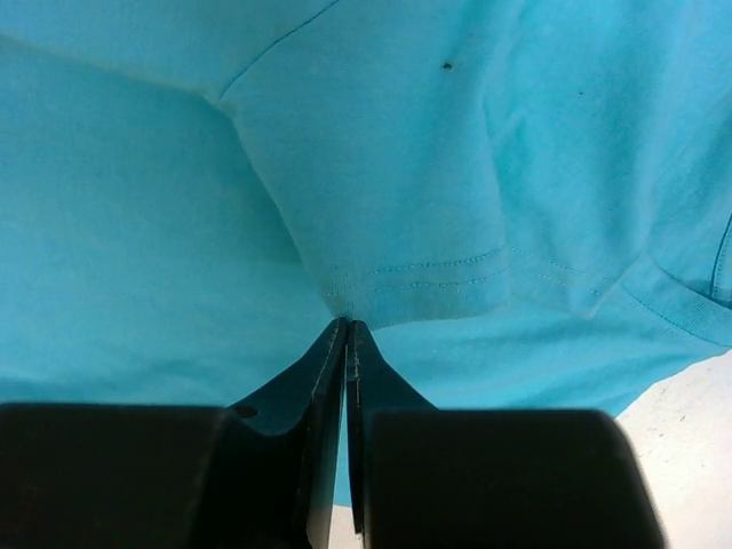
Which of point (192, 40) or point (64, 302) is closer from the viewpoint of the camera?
point (192, 40)

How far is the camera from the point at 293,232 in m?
0.16

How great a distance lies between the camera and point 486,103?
14.5 cm

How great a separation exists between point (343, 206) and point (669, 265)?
14.2 centimetres

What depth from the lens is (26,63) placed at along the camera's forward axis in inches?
5.13

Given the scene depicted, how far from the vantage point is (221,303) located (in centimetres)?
17.8

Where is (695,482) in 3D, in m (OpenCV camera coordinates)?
(0.206, 0.125, 0.277)

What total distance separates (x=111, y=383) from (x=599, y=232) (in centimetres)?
21.2

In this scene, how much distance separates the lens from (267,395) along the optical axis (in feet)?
0.28

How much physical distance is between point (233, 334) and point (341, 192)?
0.08m

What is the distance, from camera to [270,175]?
5.83 inches

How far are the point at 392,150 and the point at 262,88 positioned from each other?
45 millimetres

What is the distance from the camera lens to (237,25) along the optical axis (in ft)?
0.42

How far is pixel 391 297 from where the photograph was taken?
0.539 ft

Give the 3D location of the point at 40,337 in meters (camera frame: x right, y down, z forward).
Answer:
(-0.133, 0.023, 0.181)

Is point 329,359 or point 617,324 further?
point 617,324
